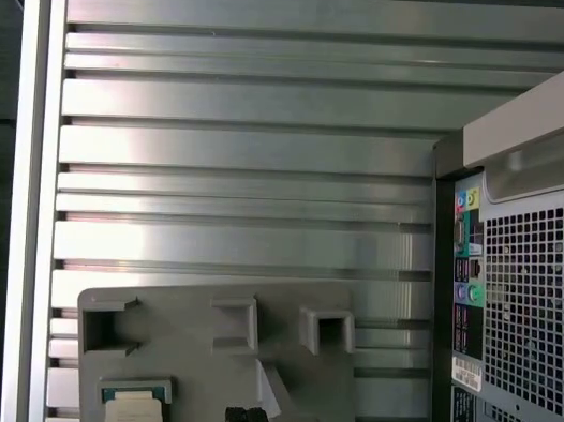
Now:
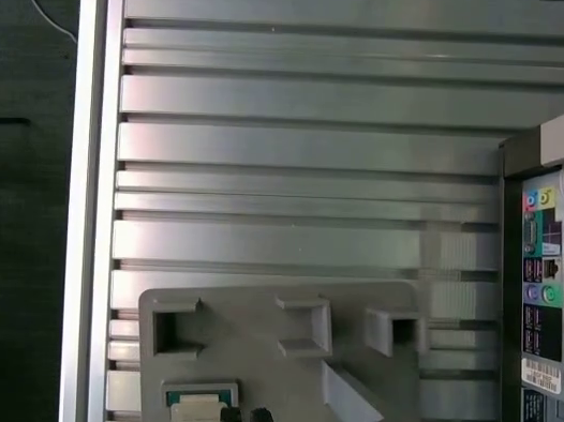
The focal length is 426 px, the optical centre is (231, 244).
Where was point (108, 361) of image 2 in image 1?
[49, 359]
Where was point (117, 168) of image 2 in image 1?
[59, 170]
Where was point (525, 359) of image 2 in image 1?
[455, 357]
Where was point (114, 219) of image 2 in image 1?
[55, 219]
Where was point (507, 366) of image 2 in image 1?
[438, 365]
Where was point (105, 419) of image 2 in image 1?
[46, 415]
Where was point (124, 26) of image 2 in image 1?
[67, 30]
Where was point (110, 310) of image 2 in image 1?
[52, 308]
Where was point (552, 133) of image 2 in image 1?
[474, 135]
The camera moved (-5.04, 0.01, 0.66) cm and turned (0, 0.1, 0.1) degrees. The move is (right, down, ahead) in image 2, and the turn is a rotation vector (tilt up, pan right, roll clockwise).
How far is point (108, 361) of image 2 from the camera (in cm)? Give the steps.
Same point in image 1: (49, 359)
Lens distortion: small
Corrected for the turn = (49, 359) rotated by (0, -0.1, -0.1) degrees = (48, 359)
Parallax in x = 48 - 108 = -60 px
Pixels from centre = 48 - 231 = -183 px
Depth = (focal length · move right - pixels from centre · move ahead) / parallax = (426 · (-5.04) - (-183) · 0.66) / (-60) = (-2147.04 - (-120.78)) / (-60) = -2026.26 / (-60) = 33.8 cm
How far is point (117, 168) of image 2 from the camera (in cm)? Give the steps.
Same point in image 1: (59, 170)
Lens distortion: small
Corrected for the turn = (59, 170) rotated by (0, -0.1, -0.1) degrees = (58, 170)
Parallax in x = 58 - 117 = -59 px
Pixels from centre = 58 - 231 = -173 px
Depth = (focal length · move right - pixels from centre · move ahead) / parallax = (426 · (-5.04) - (-173) · 0.66) / (-59) = (-2147.04 - (-114.18)) / (-59) = -2032.86 / (-59) = 34.5 cm
